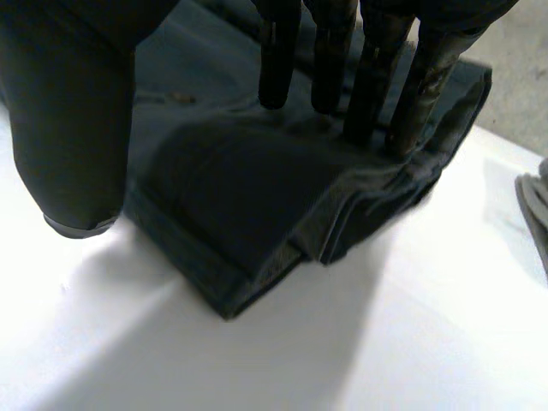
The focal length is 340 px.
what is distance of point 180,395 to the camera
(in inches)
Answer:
3.8 inches
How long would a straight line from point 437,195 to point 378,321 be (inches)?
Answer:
6.5 inches
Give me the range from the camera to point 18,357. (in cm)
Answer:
9.2 centimetres
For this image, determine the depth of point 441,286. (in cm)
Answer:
17.5 centimetres
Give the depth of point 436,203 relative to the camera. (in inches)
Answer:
10.0 inches
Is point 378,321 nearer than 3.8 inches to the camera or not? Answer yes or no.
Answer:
No
